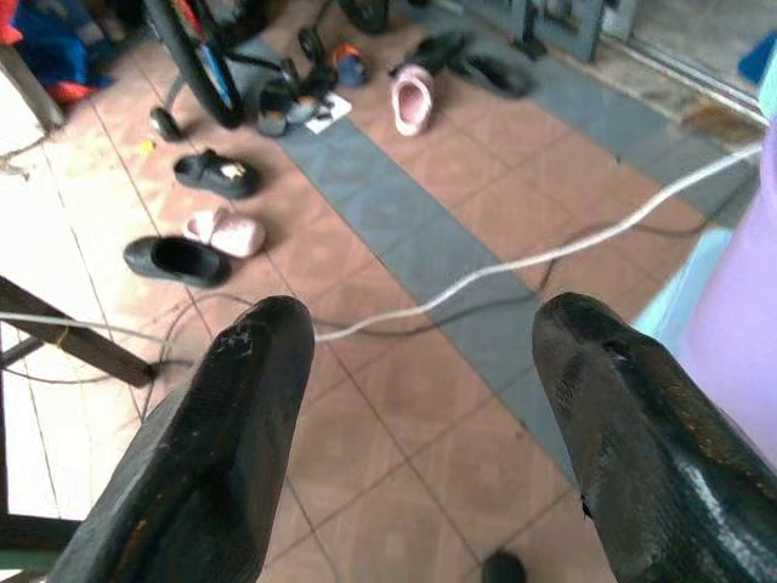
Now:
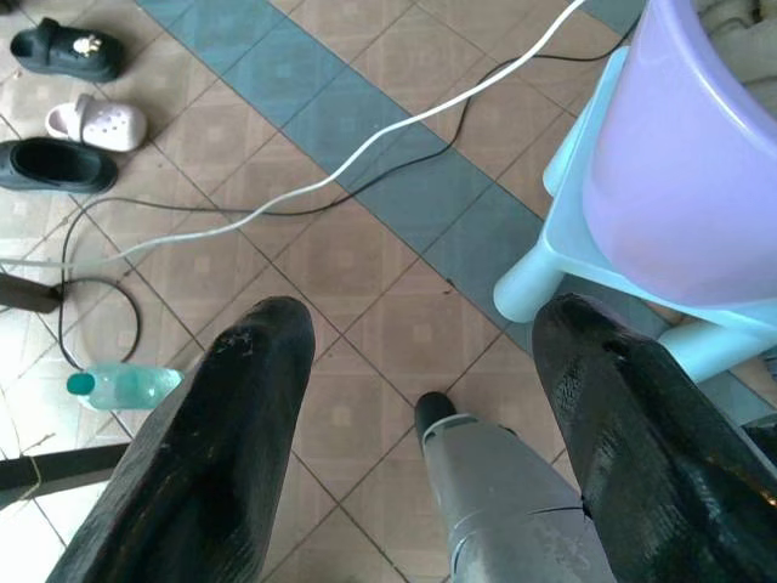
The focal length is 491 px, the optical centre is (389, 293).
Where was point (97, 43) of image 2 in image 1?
[242, 170]
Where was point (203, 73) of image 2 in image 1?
[320, 203]
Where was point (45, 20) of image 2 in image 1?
[207, 149]
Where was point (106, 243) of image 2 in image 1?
[205, 333]
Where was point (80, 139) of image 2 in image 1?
[208, 242]
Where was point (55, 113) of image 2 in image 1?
[193, 219]
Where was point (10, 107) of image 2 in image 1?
[159, 209]
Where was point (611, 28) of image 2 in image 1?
[697, 210]
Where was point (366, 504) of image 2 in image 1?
out of view
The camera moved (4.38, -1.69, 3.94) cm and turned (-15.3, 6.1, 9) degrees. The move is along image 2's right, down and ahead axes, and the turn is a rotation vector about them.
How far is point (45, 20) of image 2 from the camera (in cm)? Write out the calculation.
In image 1: (207, 149)
Lens distortion: small
Without the rotation = (207, 149) rotated by (15.3, -6.1, -9) degrees = (82, 21)
Parallax in x = 82 - 45 = 37 px
Pixels from centre = 82 - 389 = -307 px
Depth = (focal length * move right - pixels from centre * move ahead) / parallax = (491 * 4.38 - (-307) * 3.94) / 37 = (2150.58 - (-1209.58)) / 37 = 3360.16 / 37 = 90.8 cm
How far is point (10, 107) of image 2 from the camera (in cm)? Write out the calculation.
In image 1: (159, 209)
Lens distortion: small
Without the rotation = (159, 209) rotated by (15.3, -6.1, -9) degrees = (46, 103)
Parallax in x = 46 - 10 = 36 px
Pixels from centre = 46 - 389 = -343 px
Depth = (focal length * move right - pixels from centre * move ahead) / parallax = (491 * 4.38 - (-343) * 3.94) / 36 = (2150.58 - (-1351.42)) / 36 = 3502 / 36 = 97.3 cm
